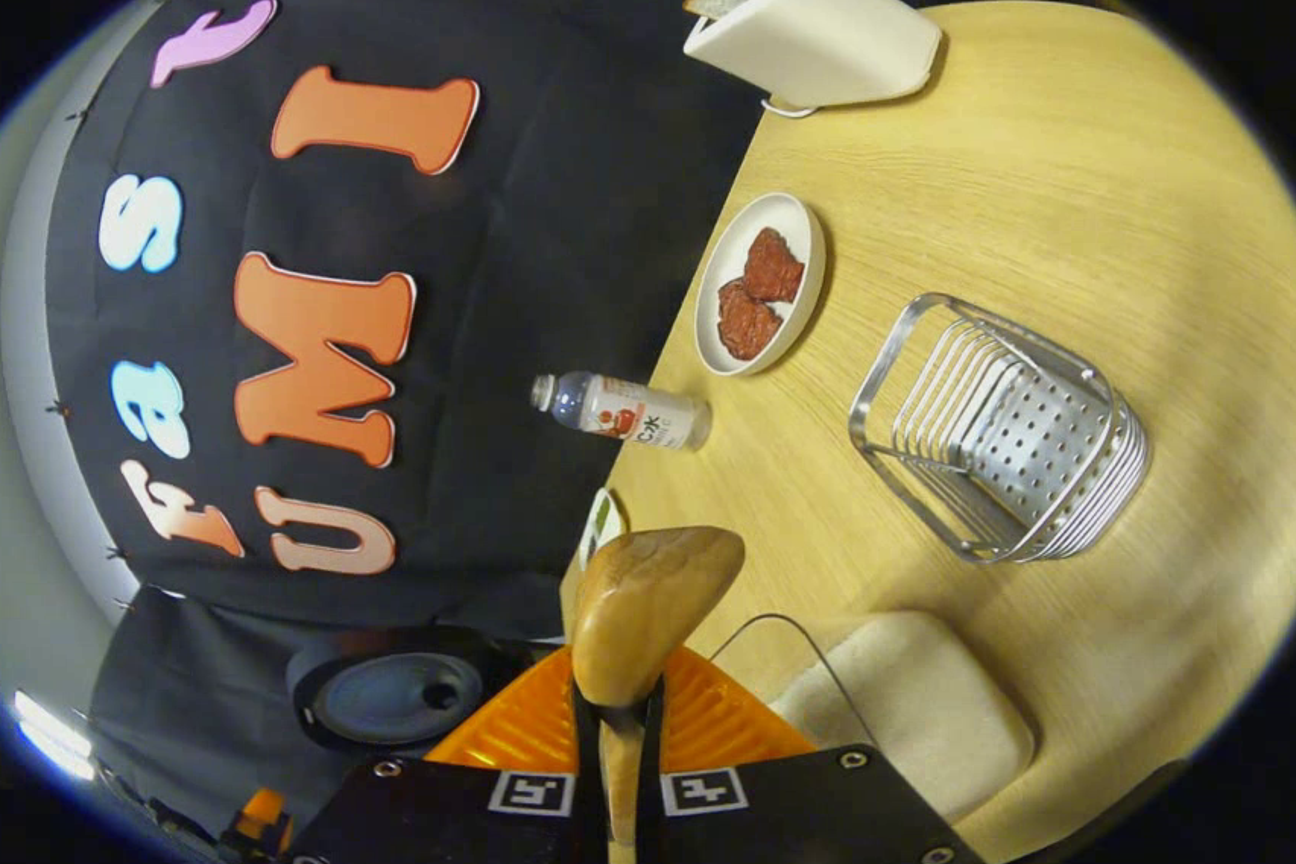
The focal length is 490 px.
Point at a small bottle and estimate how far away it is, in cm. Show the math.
Position in the image: (591, 403)
Edges: (532, 388), (709, 432)
Size in pixels = sqrt((709 - 532)^2 + (432 - 388)^2) = 182 px
Real size ≈ 19.3 cm
Distance = focal length * real size / size in pixels = 490 * 19.3 / 182 = 52.0 cm
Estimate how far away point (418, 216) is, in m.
0.585
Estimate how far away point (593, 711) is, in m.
0.096
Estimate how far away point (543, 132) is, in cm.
54.3
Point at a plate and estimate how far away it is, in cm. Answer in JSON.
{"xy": [781, 213], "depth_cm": 42.2}
